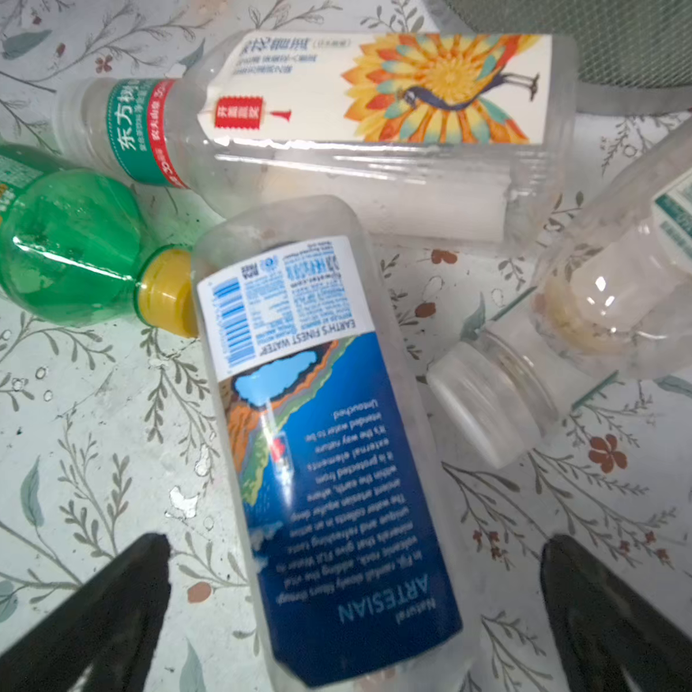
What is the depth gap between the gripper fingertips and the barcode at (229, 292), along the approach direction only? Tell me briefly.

0.044m or so.

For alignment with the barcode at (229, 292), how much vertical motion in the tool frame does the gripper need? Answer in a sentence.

It's 0.048m up.

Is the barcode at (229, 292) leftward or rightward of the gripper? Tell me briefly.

Left, no doubt.

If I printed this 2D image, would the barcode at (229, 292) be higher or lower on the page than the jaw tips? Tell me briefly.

The barcode at (229, 292) is higher in the 2D image.

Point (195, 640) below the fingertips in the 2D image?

Yes.

